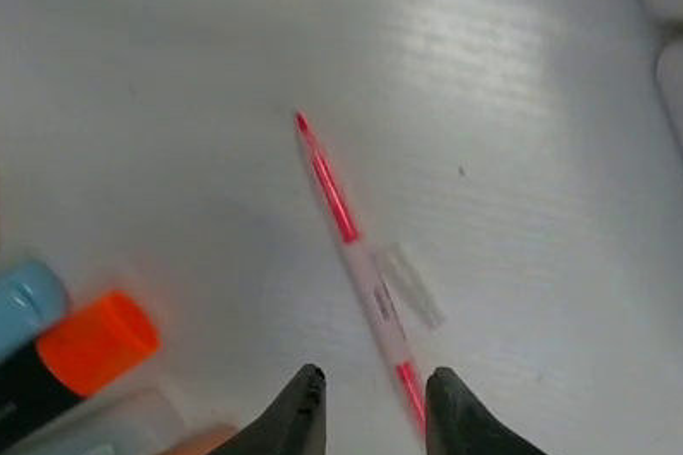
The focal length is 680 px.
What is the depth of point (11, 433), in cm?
23.5
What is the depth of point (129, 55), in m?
0.209
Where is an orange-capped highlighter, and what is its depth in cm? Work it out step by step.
Position in the image: (95, 345)
Edges: (7, 360), (47, 422)
Apparent size = √((47 - 7)² + (422 - 360)²) = 74 px
Real size ≈ 2.5 cm
Distance = focal length · real size / apparent size = 680 · 2.5 / 74 = 23.0 cm
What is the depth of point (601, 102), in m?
0.222
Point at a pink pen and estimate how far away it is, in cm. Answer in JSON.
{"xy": [359, 260], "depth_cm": 23.5}
